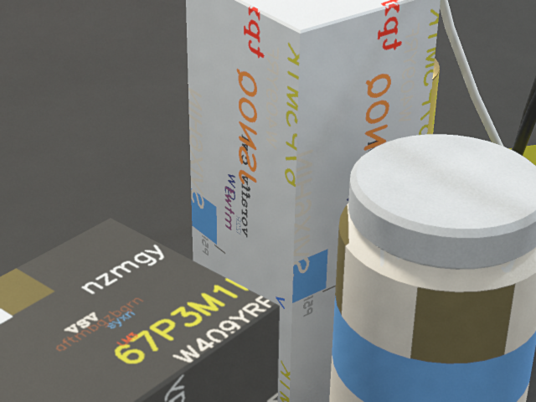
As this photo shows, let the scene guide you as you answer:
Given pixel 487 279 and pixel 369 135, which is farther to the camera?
pixel 369 135

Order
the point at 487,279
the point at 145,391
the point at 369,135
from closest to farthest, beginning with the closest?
the point at 145,391 < the point at 487,279 < the point at 369,135

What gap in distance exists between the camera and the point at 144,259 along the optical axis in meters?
0.30

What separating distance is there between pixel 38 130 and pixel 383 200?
411 mm

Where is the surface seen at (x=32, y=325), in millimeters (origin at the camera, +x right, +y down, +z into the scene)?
(-58, 31, 276)

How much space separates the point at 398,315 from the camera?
355mm

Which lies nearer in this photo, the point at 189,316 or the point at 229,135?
the point at 189,316

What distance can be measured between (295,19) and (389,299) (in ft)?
0.34

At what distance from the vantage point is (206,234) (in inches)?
18.64

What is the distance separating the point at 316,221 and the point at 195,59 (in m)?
0.08

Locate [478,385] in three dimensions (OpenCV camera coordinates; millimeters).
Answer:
(69, 61, 366)

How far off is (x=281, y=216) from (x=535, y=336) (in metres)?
0.10

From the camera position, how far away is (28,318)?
27.8 cm

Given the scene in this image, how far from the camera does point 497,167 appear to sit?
37.1 cm

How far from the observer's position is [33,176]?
0.67 meters

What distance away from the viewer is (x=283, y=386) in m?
0.46

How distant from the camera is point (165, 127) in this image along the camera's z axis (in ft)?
2.37

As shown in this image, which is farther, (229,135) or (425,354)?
(229,135)

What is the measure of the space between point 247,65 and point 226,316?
150mm

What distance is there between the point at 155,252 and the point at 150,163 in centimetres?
38.0

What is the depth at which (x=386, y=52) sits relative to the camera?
1.332ft

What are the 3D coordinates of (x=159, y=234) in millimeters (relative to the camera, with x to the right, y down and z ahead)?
(-60, 18, 613)

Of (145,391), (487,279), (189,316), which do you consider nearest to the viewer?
(145,391)
